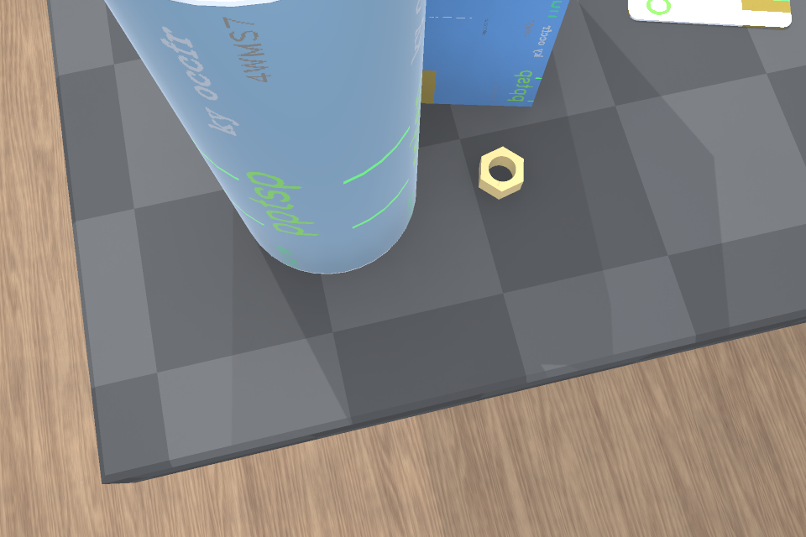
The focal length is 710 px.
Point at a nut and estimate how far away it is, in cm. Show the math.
Position in the image: (503, 160)
Edges: (501, 148), (501, 198)
Size in the image = 198 - 148 = 50 px
Physical size ~ 1.6 cm
Distance from the camera = focal length * physical size / size in the image = 710 * 1.6 / 50 = 22.7 cm
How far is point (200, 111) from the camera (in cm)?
12.0
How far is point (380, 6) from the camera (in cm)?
10.2
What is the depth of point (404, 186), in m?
0.178
